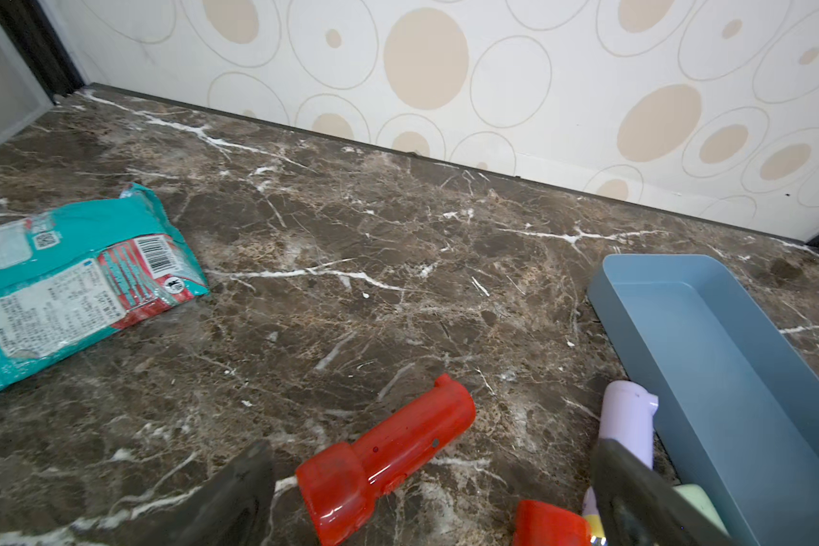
A curtain drawn sideways across the camera's view hides the teal packet @ (87, 267) sooner than the glossy red plastic cylinder flashlight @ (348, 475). Was it drawn from the right or left? Left
Should the gripper head left in the camera's view if it wants to get sideways closer to the glossy red plastic cylinder flashlight? Yes
If objects in the photo were listed from top to bottom, which of the teal packet @ (87, 267) or the glossy red plastic cylinder flashlight would come earlier? The teal packet
Would a line sliding down from the top of the photo reach the teal packet @ (87, 267) before the glossy red plastic cylinder flashlight? Yes
